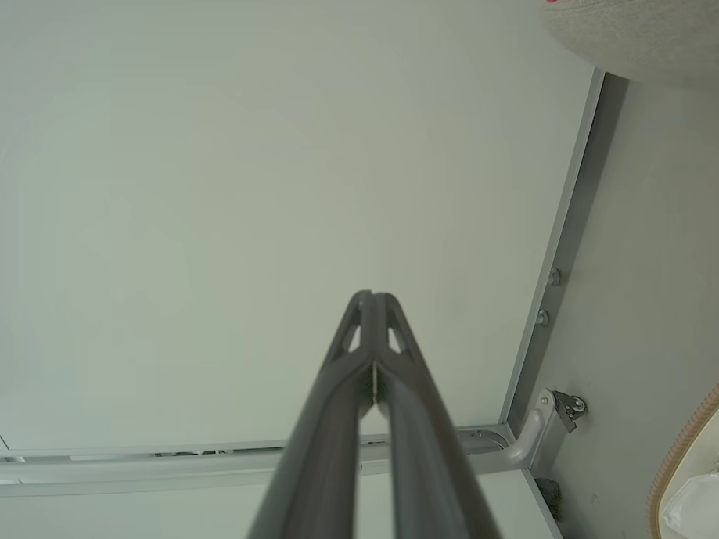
- What distance separates the spot at (300, 314) from the spot at (32, 81)? Measure in meters. Just the number.
= 0.528
- What distance separates the spot at (677, 123) from the spot at (129, 486)? Measure in meters. Just the number.
= 1.155
- What distance separates the spot at (263, 304) from the spot at (317, 54)? Measure in meters. Just the number.
= 0.424
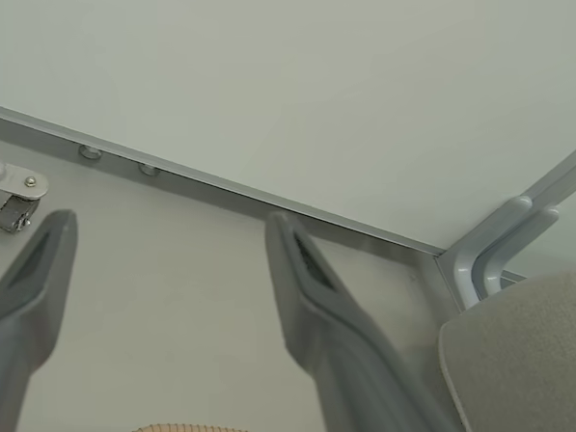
- What distance separates the spot at (308, 355) from the spot at (221, 324)? Measure in meters. Just the number.
= 0.591
- What distance separates the spot at (483, 348) from the spot at (209, 305)? Measure in meters. Just the number.
= 0.335
- What distance separates the spot at (41, 329) from the spot at (262, 14)? Measure in meters. Just the number.
= 0.542
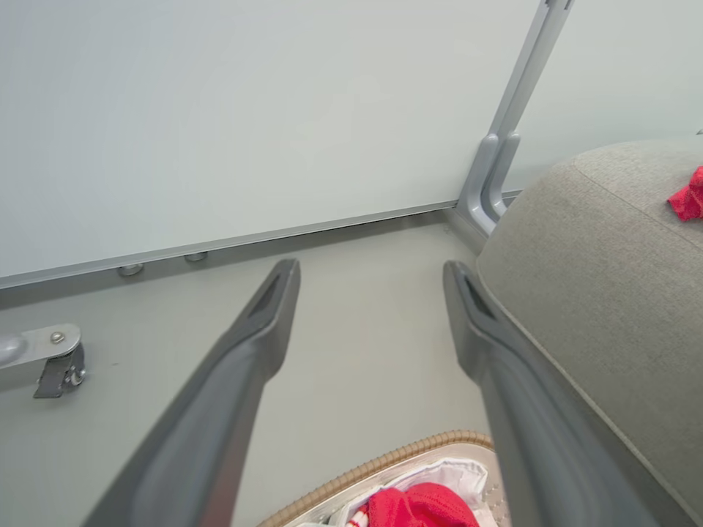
- What distance separates the spot at (648, 147) from the spot at (324, 74)? Measure in meters. Just the number.
= 0.449
- What distance separates the spot at (178, 241) from the spot at (28, 443)? Measure in meters. Just the number.
= 0.302
- What distance separates the spot at (517, 131) from the spot at (228, 134)? Measure in meters. Just the number.
= 0.581
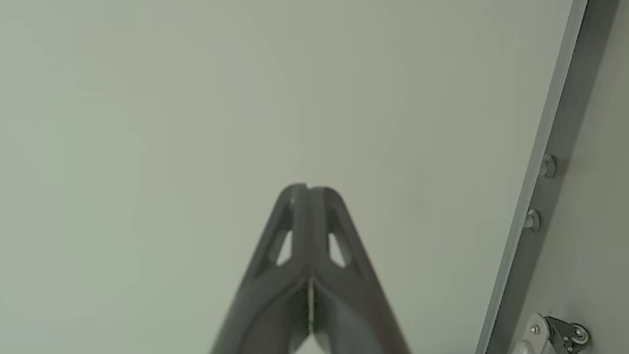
- What distance separates the spot at (268, 114) from the spot at (523, 219)? Measure in meters. Just the number.
= 0.439
- What distance separates the spot at (76, 257) from the spot at (9, 181)? Measure in meters. Just the number.
= 0.146
- What distance separates the spot at (265, 190) from the spot at (69, 142)? Measure in meters. Just the number.
= 0.267
